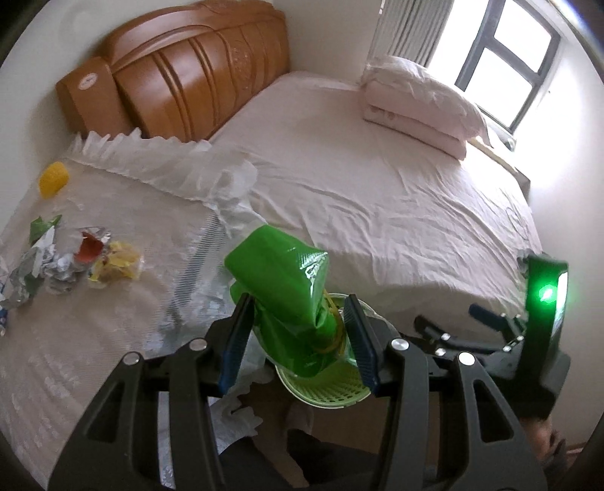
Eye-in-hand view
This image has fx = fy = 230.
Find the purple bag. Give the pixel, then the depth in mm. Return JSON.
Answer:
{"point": null, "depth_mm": null}
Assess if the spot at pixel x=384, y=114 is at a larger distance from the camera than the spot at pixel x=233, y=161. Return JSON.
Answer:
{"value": true}
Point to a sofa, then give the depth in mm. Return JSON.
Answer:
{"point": null, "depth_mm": null}
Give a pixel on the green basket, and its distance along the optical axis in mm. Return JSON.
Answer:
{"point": [324, 389], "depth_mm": 576}
